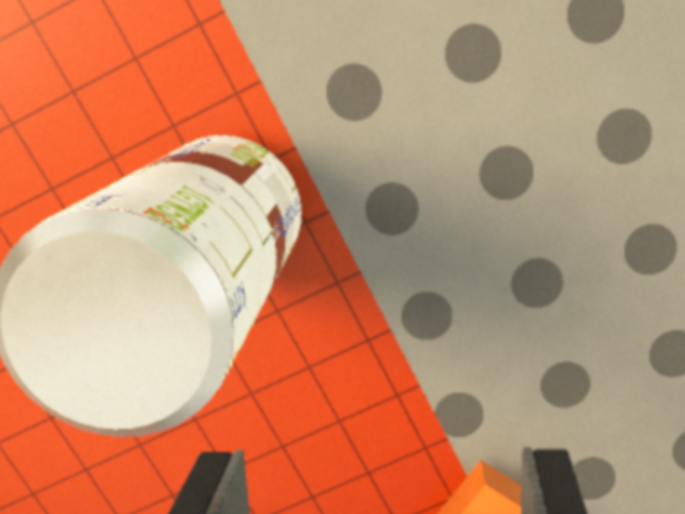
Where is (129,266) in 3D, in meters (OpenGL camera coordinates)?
(-0.044, -0.002, -0.182)

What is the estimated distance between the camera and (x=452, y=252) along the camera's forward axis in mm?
314

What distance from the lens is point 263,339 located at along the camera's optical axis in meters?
0.328

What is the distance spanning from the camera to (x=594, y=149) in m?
0.301

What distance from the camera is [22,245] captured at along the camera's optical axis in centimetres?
18.6

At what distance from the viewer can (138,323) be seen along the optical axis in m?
0.185

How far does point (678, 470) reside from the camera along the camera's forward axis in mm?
330

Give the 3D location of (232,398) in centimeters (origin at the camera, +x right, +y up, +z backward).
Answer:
(-4.3, -5.6, -33.5)

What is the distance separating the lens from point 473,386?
32.7 centimetres

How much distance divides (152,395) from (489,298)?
161mm

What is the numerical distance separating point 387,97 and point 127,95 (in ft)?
0.298

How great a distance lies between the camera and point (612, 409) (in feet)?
1.068

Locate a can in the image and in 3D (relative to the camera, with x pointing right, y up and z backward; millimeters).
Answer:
[147, 288], at (-41, -7, -183)
